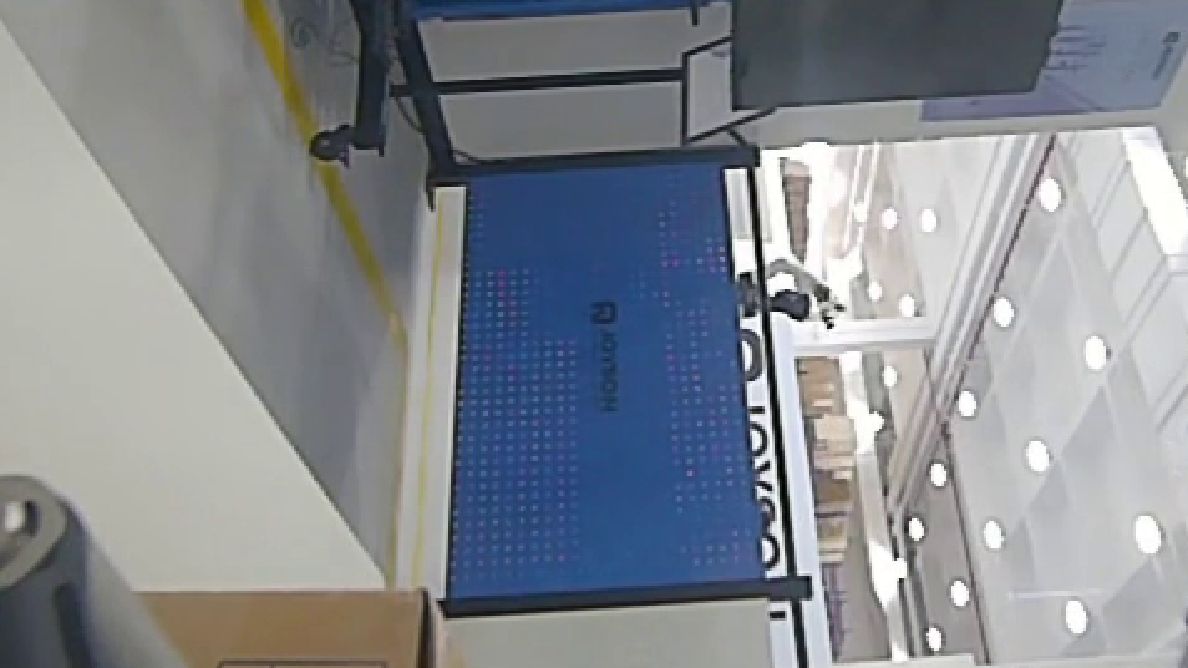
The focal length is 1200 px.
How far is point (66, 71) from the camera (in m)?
1.70
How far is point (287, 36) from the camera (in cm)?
266.6
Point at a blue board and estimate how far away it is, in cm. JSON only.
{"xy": [596, 472], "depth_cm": 345.2}
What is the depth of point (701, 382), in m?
3.61
